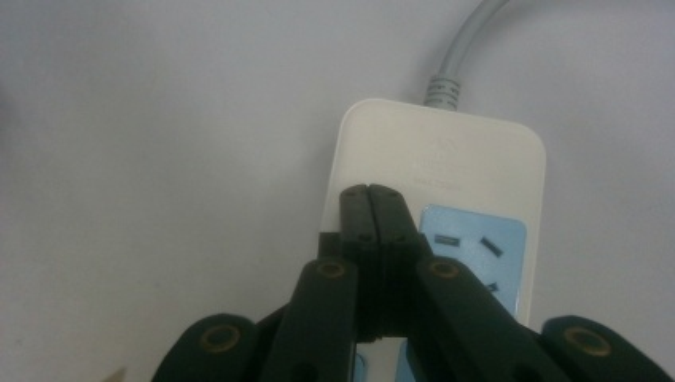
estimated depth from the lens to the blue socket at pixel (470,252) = 10.8 centimeters.
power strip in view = Yes.
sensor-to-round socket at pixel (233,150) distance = Not found.
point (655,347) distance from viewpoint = 13.3 centimeters.
